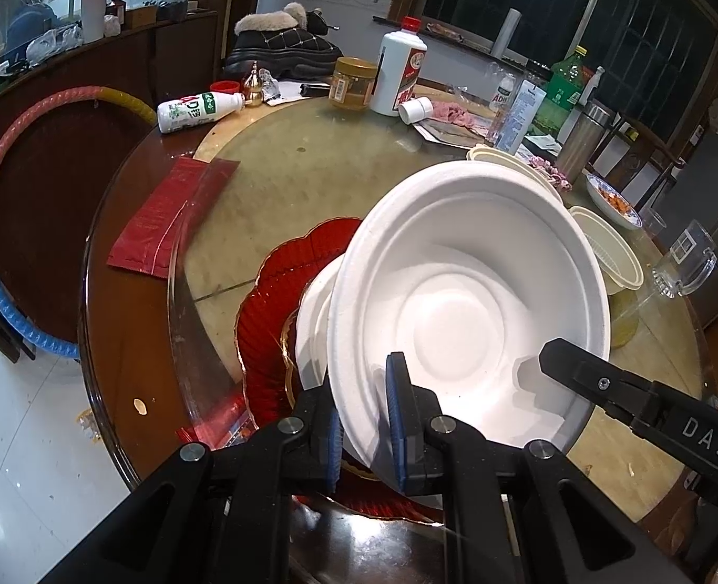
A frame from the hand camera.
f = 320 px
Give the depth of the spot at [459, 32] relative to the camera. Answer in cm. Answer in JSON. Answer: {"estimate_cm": 123.3}
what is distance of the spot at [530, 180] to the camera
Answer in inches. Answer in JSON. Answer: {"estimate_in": 4.6}
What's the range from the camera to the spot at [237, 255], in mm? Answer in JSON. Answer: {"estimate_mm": 285}
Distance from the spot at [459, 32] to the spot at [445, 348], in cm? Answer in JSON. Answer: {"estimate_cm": 182.2}
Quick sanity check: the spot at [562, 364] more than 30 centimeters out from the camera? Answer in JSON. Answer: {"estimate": false}
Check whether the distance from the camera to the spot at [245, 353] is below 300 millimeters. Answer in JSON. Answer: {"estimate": true}
